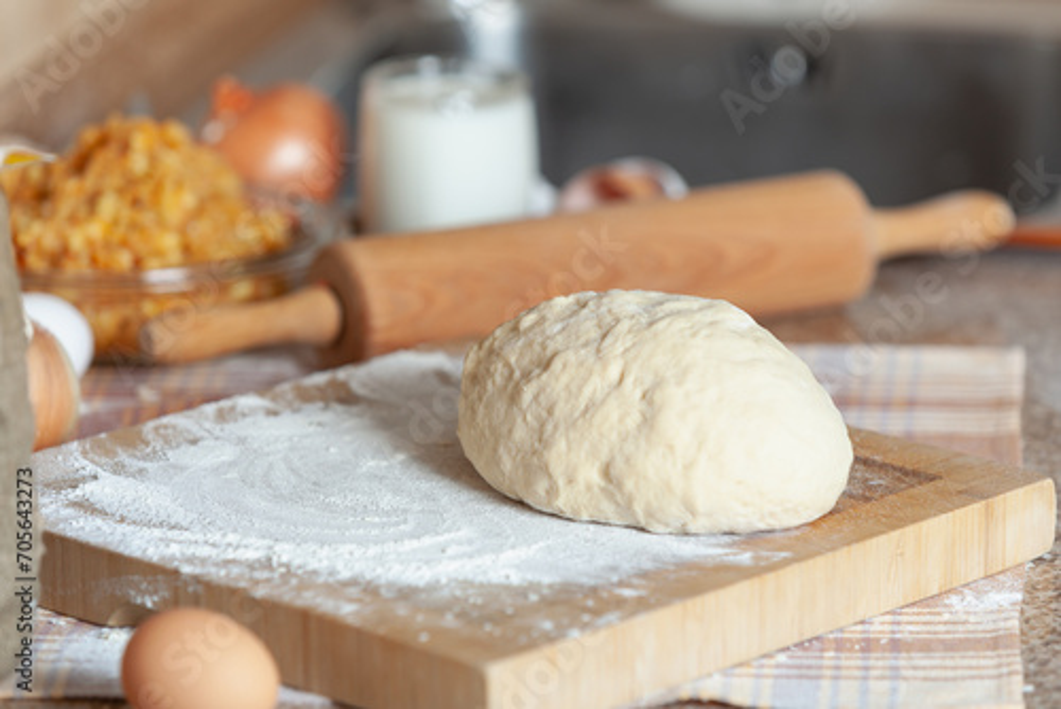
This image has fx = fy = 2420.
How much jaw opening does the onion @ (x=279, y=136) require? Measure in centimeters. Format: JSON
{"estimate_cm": 7.7}

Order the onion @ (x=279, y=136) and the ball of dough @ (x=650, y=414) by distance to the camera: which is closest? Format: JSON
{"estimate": "ball of dough"}

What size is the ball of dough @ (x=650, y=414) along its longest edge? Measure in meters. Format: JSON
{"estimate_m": 0.136}

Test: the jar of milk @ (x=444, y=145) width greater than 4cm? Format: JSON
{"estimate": true}

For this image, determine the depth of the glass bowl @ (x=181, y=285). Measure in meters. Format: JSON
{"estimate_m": 1.061}

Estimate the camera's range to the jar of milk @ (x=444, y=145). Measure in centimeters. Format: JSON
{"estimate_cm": 119.2}

